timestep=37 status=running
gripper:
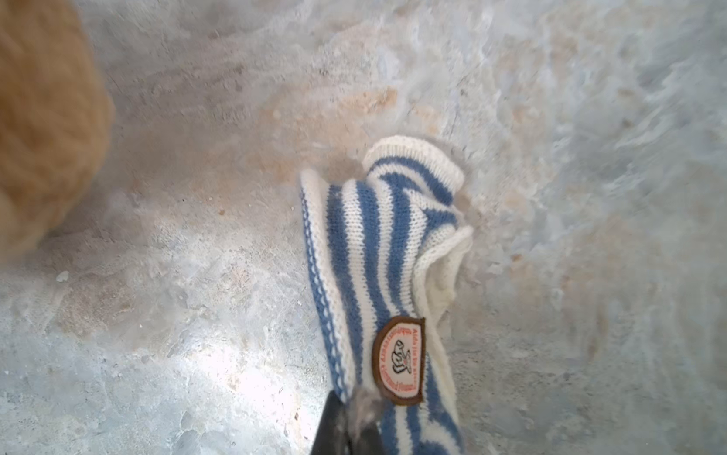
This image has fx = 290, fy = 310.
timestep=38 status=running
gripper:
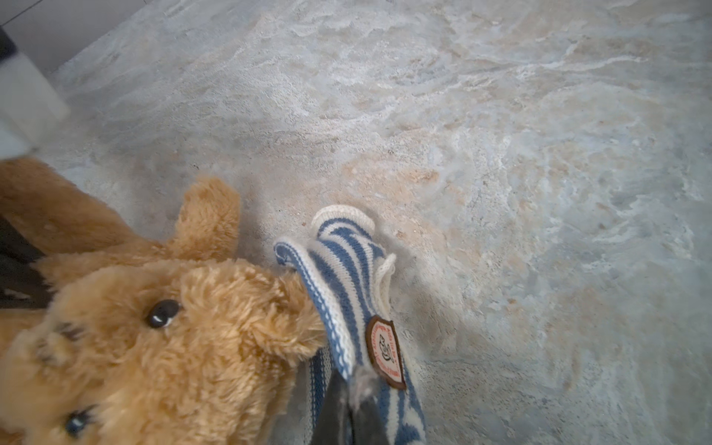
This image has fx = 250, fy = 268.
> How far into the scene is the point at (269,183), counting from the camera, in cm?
roughly 25.3cm
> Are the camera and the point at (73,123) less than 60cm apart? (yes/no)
yes
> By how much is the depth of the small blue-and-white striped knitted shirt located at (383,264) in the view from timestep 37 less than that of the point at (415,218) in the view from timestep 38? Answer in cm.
8.4cm
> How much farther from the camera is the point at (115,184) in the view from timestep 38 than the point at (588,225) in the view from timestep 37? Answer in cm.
11.4cm
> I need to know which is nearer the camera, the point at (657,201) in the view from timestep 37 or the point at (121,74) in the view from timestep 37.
the point at (657,201) in the view from timestep 37
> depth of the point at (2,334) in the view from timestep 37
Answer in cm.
roughly 17.7cm
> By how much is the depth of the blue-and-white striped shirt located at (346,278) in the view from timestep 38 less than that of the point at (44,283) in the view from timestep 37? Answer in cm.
6.7cm
